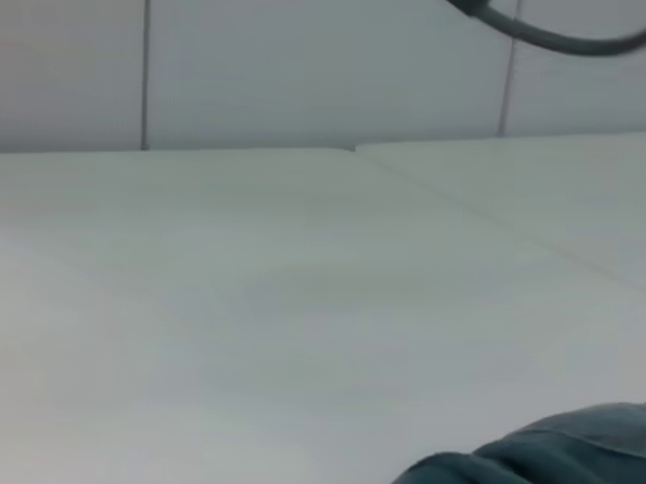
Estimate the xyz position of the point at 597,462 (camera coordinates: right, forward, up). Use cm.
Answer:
(9.5, 34.7, -7.6)

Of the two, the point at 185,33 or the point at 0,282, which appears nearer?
the point at 0,282

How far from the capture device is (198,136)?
0.908m

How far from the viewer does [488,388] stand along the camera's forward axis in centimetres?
47.8

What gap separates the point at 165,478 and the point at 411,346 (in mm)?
176

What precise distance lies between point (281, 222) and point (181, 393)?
0.903 feet

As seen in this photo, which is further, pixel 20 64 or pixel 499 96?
pixel 499 96

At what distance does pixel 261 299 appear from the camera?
0.563 m

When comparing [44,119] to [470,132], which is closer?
[44,119]

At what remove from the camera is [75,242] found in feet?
2.080

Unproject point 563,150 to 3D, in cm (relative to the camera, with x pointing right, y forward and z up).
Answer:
(24.7, 101.6, 9.4)

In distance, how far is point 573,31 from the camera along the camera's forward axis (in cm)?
103.6

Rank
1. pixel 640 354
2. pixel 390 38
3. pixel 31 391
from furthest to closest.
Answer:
pixel 390 38 > pixel 640 354 > pixel 31 391

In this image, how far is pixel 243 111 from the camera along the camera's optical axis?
916 mm

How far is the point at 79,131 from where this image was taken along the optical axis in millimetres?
864

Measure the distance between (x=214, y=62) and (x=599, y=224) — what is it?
36.4cm

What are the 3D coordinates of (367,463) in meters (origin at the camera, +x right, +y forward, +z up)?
(0.018, 0.403, -0.090)

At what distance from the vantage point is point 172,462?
0.392 metres

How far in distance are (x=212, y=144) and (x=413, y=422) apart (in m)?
0.528

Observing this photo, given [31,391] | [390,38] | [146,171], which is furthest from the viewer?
[390,38]

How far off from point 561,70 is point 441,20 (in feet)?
0.551

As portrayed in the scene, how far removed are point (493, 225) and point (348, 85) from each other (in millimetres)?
271

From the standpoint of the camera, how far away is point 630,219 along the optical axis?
79.0 cm
